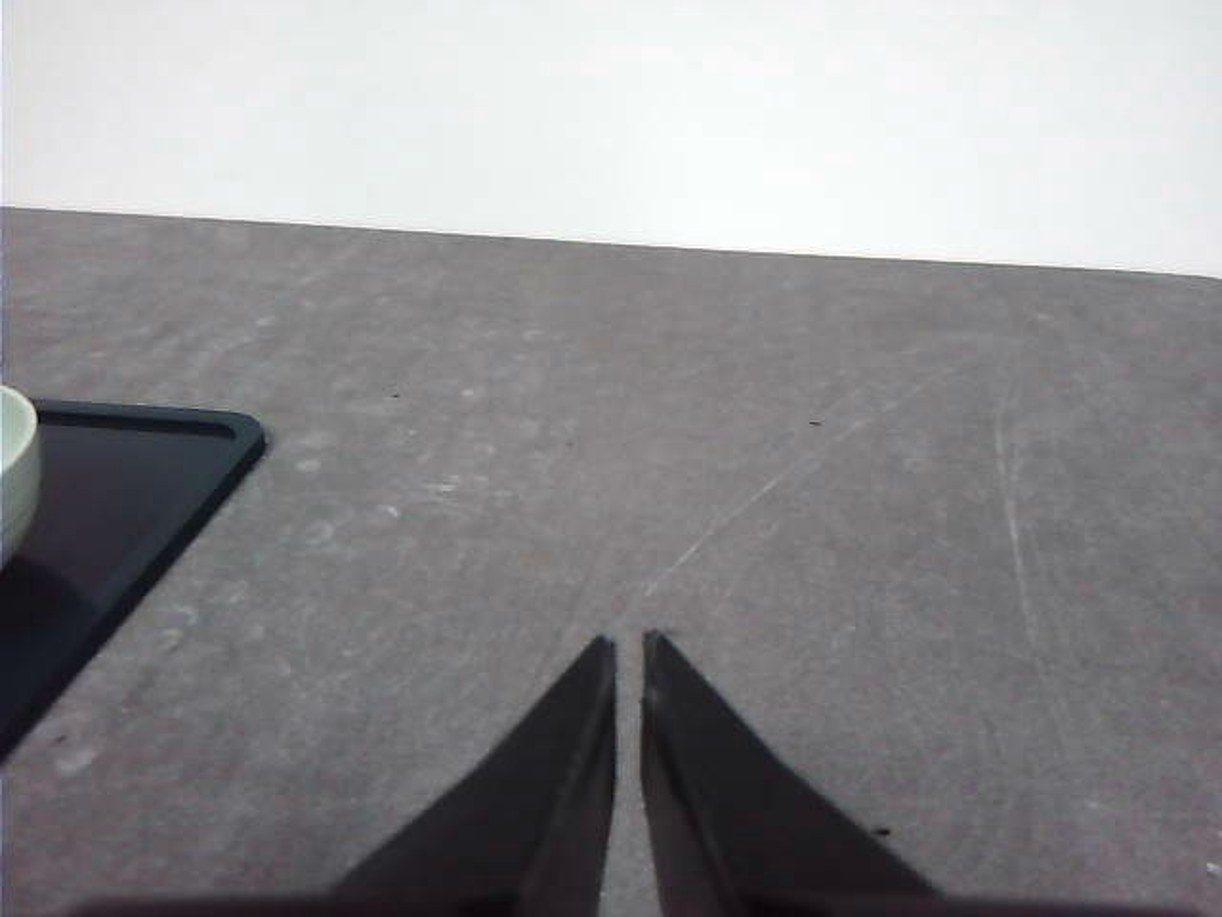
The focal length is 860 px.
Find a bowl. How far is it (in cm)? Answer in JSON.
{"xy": [14, 469], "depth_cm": 28.5}
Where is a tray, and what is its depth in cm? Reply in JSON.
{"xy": [115, 507], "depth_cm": 36.4}
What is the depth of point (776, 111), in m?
0.65
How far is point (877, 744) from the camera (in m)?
0.28
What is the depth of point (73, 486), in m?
0.38
